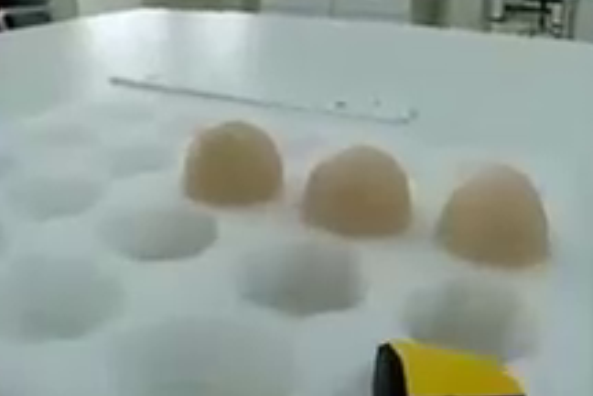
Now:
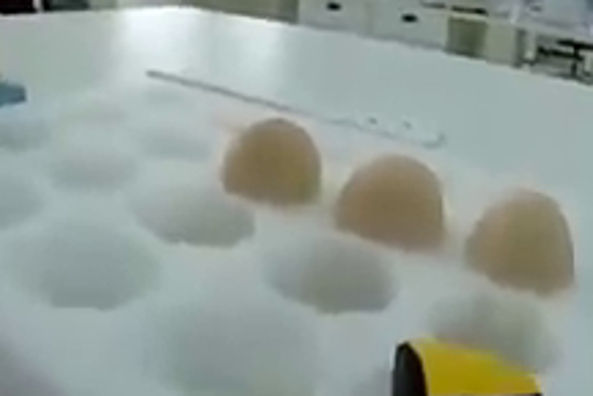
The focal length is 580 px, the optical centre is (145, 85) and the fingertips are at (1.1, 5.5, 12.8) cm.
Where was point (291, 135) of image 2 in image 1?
[249, 138]
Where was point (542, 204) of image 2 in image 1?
[511, 179]
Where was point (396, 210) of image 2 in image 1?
[362, 202]
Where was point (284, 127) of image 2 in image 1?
[241, 131]
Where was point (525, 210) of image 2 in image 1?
[495, 187]
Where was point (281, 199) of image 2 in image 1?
[244, 202]
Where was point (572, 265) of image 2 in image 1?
[549, 237]
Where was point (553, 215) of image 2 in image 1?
[524, 189]
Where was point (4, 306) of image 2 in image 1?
out of view
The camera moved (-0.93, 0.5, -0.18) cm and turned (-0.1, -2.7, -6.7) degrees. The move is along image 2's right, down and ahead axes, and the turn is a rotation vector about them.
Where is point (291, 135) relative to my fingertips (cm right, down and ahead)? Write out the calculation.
In image 1: (249, 138)
Lens distortion: too large to triangulate
Depth ~ 22.8 cm
Right of the camera ~ 5.9 cm
Down from the camera ~ 2.0 cm
From the fingertips = (right, down, depth) - fingertips = (5.9, 2.0, 22.8) - (1.1, 5.5, 12.8) = (4.8, -3.5, 10.0) cm
If I closed now, would that point be between the fingertips? no
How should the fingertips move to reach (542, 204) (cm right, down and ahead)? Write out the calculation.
In image 1: (511, 179)
Lens distortion: too large to triangulate
Depth ~ 16.0 cm
Right of the camera ~ 13.5 cm
Down from the camera ~ 4.0 cm
From the fingertips = (right, down, depth) - fingertips = (13.5, 4.0, 16.0) - (1.1, 5.5, 12.8) = (12.4, -1.5, 3.2) cm
If I closed now, would that point be between the fingertips? no
